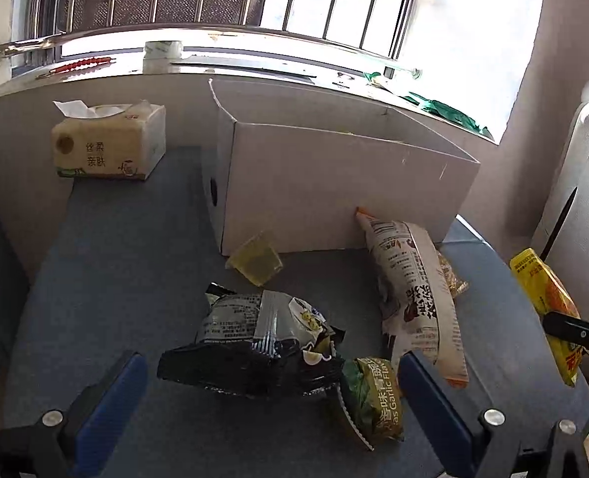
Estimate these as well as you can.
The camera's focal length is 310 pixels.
What distance is the crumpled black-and-silver foil snack packet at column 256, row 343 from the camera at in inches?
Answer: 5.4 inches
Estimate the camera's range to the spot at column 207, row 371. Answer in inches.
Answer: 5.2 inches
depth of the spot at column 208, row 368
Answer in inches.
Answer: 5.2 inches
Tell me the distance from the camera to the spot at column 349, row 262. Answer in inches.
Answer: 11.6 inches
